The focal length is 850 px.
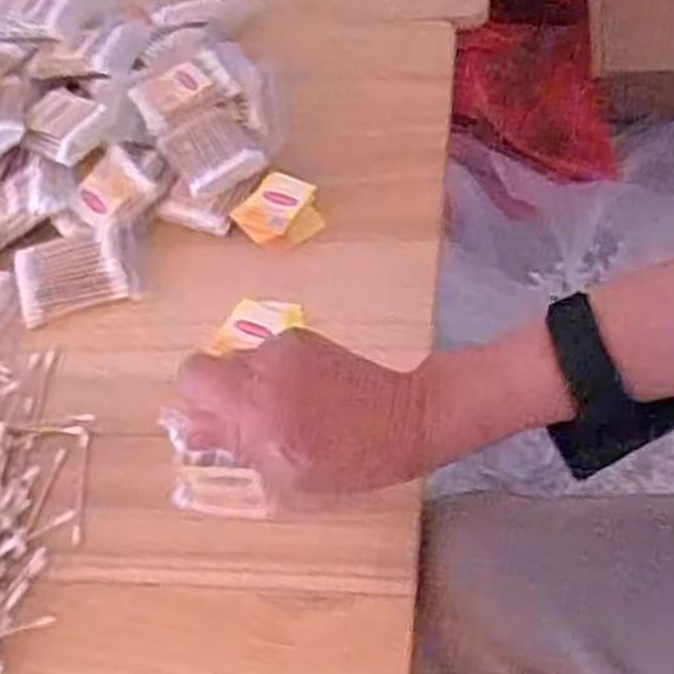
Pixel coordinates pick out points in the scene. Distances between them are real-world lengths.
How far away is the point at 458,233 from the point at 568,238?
0.477 feet

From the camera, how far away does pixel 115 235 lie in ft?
2.031

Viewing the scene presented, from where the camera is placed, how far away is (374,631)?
459mm

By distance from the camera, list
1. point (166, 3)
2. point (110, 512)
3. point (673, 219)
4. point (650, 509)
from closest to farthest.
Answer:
point (650, 509)
point (110, 512)
point (166, 3)
point (673, 219)

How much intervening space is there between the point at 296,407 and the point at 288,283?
0.220 metres

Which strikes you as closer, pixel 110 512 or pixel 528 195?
pixel 110 512

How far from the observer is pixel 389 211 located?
2.007ft

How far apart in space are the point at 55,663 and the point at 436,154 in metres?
0.412

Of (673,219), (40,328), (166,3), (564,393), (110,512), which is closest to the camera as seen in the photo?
(564,393)

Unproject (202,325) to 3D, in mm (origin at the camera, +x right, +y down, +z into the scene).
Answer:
(-89, -8, 592)

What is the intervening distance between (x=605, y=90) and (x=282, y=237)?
754 millimetres

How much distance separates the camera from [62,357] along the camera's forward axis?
1.952ft

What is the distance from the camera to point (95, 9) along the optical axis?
0.707m

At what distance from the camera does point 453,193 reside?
1003 millimetres

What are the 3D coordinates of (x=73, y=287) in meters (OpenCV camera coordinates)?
(-0.180, -0.035, 0.613)

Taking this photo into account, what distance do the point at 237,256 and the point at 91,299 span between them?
104 mm

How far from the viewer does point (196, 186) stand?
622mm

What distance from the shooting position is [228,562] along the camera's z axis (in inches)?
19.61

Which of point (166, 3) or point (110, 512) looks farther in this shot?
point (166, 3)

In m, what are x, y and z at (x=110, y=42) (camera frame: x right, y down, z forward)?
(-0.176, -0.232, 0.692)

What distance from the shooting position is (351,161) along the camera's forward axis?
64.1cm

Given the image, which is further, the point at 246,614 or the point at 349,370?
the point at 246,614

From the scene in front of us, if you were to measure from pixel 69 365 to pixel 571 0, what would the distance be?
813 mm
